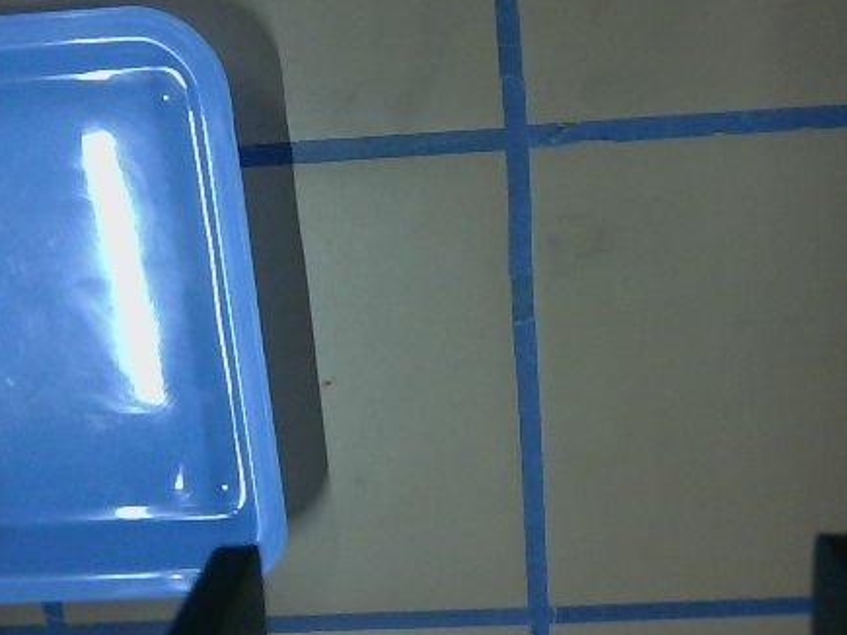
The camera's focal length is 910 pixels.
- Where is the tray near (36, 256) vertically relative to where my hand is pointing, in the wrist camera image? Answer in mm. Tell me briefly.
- 19mm up in the wrist view.
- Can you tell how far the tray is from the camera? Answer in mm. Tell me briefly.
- Depth: 413mm.
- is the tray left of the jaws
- Yes
